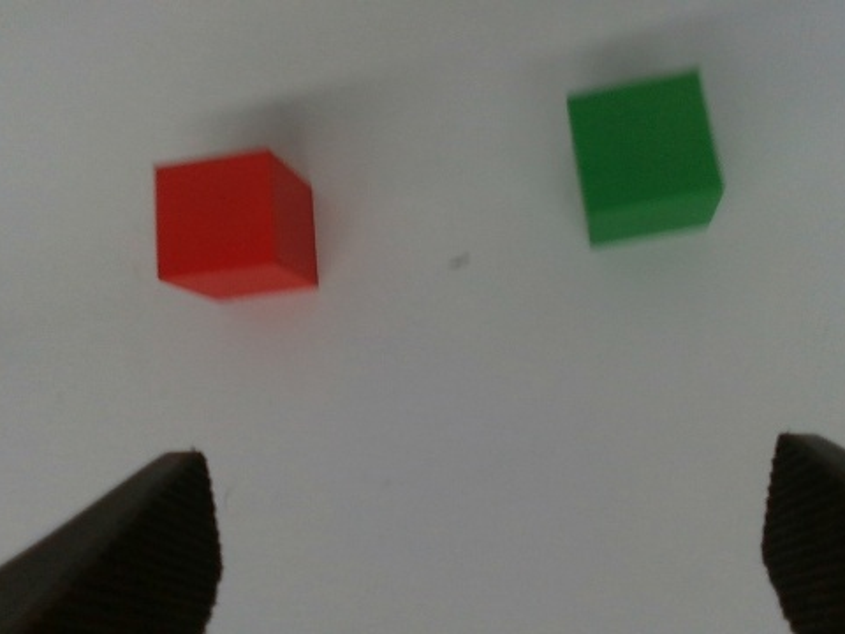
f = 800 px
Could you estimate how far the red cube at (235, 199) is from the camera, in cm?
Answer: 30.9 cm.
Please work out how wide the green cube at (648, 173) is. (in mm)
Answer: Around 48 mm across.
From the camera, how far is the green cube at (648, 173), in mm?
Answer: Approximately 288 mm.
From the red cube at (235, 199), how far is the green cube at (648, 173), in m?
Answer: Best guess: 0.157 m.
